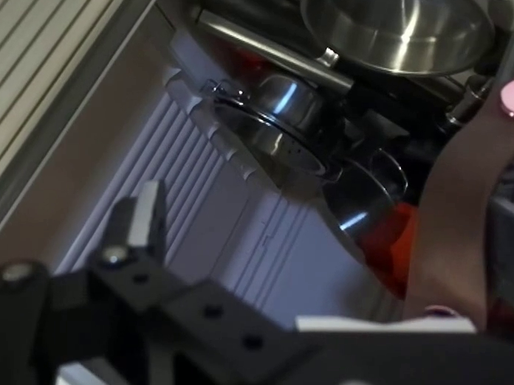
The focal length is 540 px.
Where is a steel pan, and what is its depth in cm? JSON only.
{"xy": [393, 32], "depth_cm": 31.7}
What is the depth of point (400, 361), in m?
0.089
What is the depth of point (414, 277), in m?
0.151
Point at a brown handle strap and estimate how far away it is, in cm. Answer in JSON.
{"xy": [453, 212], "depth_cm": 15.3}
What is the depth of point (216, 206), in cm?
48.9
